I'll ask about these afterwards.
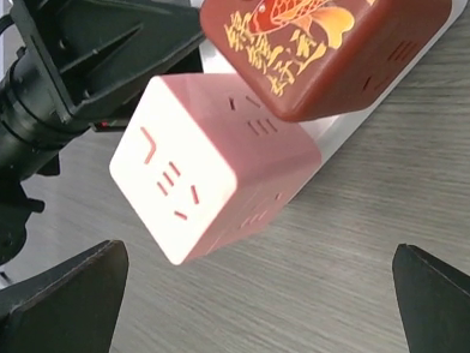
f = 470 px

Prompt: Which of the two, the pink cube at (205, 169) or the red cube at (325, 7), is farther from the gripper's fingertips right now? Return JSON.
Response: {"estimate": "red cube"}

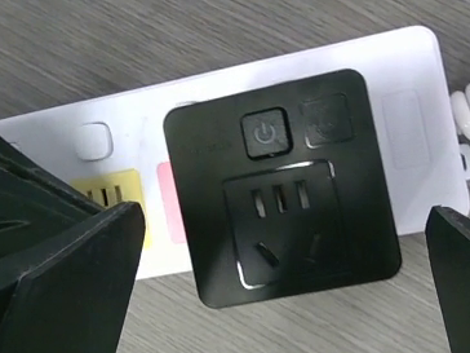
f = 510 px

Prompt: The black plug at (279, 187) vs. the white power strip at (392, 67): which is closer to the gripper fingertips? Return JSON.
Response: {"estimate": "black plug"}

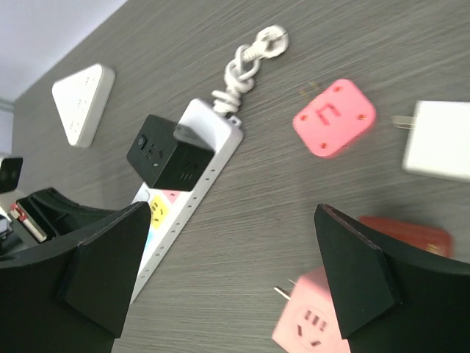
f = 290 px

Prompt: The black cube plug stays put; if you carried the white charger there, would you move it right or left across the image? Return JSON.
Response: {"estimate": "left"}

